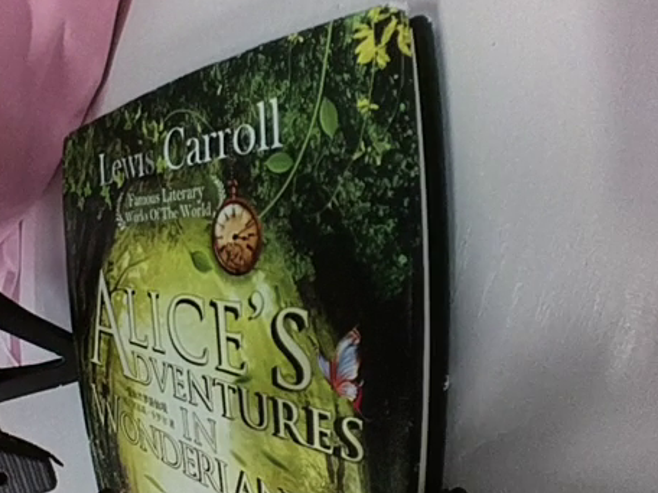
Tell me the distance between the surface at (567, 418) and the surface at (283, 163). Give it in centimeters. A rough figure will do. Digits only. 7
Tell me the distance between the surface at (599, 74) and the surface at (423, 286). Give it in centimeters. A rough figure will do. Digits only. 5
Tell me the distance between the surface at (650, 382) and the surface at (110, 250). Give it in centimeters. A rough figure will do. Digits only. 15
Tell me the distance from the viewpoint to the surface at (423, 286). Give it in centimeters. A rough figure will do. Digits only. 9
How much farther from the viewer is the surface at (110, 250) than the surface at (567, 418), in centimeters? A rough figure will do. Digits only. 7
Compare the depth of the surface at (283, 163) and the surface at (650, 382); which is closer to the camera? surface at (650, 382)
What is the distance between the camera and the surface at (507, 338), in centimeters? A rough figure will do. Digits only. 9
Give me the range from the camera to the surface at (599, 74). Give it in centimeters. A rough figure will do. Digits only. 7
